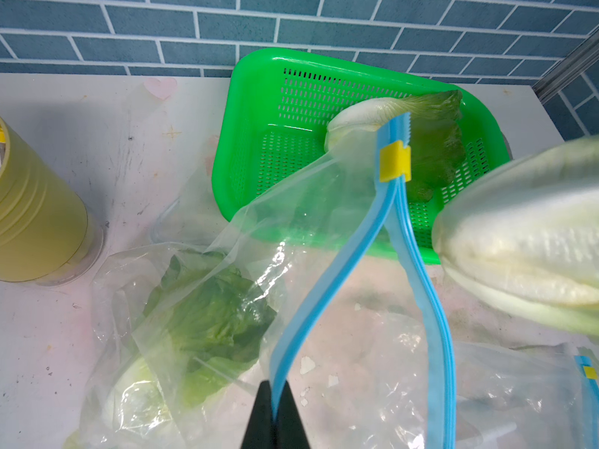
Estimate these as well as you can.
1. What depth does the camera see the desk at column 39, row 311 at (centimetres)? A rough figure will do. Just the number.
25
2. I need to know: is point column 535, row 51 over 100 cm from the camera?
Nope
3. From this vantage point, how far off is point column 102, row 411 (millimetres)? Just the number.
224
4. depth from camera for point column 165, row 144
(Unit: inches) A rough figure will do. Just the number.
15
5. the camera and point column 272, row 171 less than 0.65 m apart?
Yep
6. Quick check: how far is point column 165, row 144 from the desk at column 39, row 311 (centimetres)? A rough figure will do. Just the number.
25
